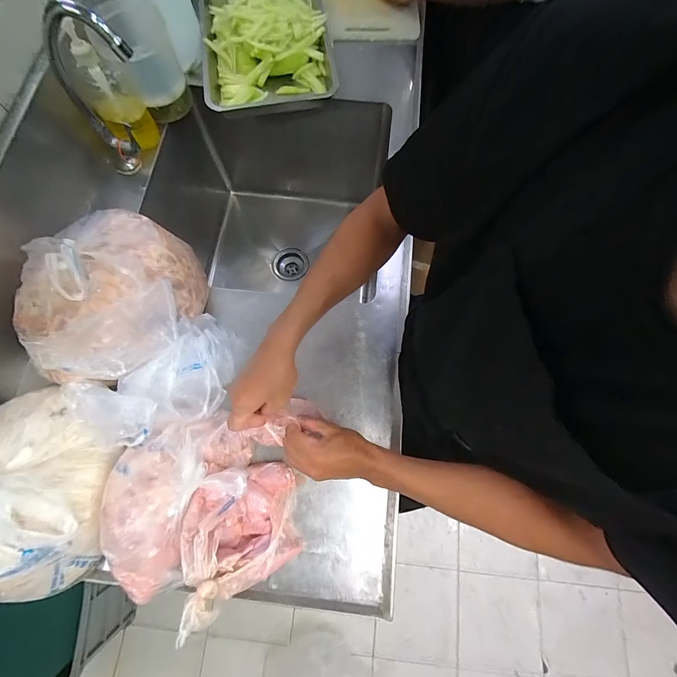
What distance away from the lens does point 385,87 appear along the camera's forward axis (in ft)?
2.933

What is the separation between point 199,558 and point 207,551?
12mm

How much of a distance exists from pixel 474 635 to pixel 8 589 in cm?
140.5

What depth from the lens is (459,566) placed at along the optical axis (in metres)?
1.187

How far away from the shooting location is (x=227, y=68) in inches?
29.05

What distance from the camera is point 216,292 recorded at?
24.09 inches

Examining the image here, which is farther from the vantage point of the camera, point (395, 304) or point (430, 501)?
point (395, 304)

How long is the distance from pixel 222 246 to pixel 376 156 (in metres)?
0.579

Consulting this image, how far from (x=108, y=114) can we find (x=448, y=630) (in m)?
1.812

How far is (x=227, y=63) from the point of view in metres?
0.742

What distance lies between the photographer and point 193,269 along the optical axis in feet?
1.896

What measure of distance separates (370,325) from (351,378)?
0.347ft

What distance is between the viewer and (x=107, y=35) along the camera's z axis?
1.376 ft

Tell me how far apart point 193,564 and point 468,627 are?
124.5cm

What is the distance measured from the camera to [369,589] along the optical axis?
0.479 m

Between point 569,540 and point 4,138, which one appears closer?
point 569,540

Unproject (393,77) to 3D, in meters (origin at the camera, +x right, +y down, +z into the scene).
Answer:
(0.153, -0.721, 0.877)

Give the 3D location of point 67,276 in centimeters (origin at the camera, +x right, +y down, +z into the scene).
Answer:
(-39.7, -9.1, 46.4)

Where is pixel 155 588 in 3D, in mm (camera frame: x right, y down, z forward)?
(-261, 357, 454)

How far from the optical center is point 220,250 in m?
1.092

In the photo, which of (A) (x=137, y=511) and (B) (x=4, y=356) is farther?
(B) (x=4, y=356)

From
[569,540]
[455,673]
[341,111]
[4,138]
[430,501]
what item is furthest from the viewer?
[455,673]

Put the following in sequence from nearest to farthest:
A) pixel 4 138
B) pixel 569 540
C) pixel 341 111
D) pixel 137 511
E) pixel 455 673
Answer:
pixel 569 540, pixel 137 511, pixel 4 138, pixel 341 111, pixel 455 673
